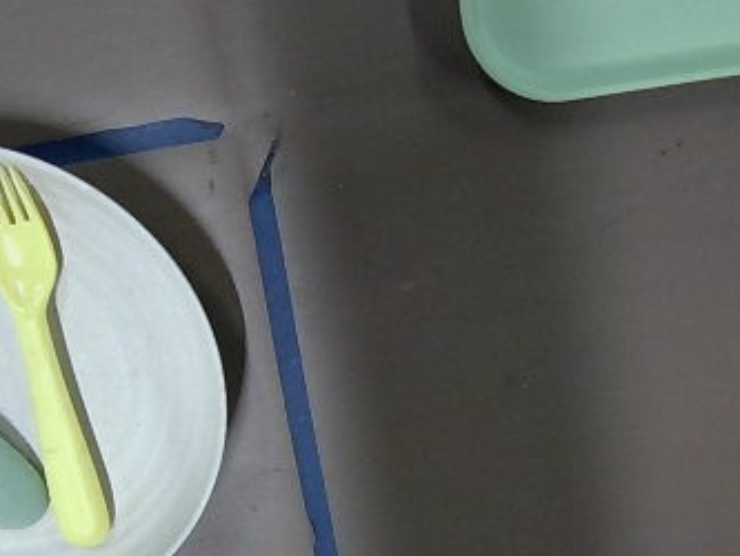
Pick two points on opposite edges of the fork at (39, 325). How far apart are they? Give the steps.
Physical span: about 16.0 cm
Edge pixels: (0, 166), (94, 543)
Span in pixels = sqrt((94 - 0)^2 + (543 - 166)^2) = 389 px
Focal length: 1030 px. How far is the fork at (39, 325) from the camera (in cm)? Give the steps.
Depth = focal length * physical span / span in pixels = 1030 * 16.0 / 389 = 42.4 cm
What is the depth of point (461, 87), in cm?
39.2
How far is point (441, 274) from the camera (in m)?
0.414
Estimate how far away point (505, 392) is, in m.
0.429
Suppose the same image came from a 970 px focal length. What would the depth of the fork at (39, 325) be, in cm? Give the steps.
Depth = focal length * physical span / span in pixels = 970 * 16.0 / 389 = 39.9 cm
